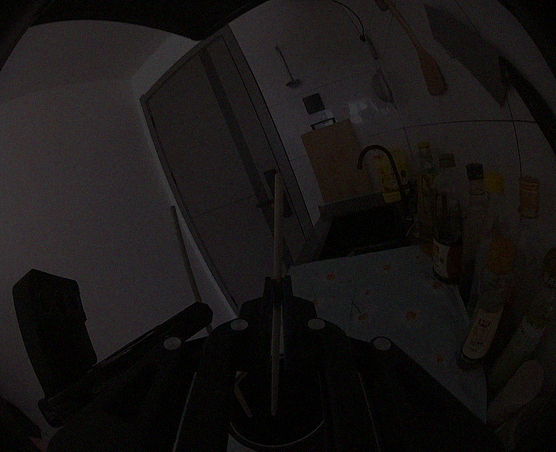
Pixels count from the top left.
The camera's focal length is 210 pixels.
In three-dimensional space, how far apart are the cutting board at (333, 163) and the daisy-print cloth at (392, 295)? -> 718 mm.
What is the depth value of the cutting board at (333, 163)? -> 946 mm.
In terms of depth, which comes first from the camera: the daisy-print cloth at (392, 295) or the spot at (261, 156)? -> The daisy-print cloth at (392, 295).
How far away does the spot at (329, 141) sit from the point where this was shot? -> 908 mm.
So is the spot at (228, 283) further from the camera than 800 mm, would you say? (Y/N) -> Y.
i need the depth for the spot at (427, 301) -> 324 mm.
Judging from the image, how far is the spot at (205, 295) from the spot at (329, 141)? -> 1427 mm.
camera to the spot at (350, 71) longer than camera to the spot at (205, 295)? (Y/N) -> N.
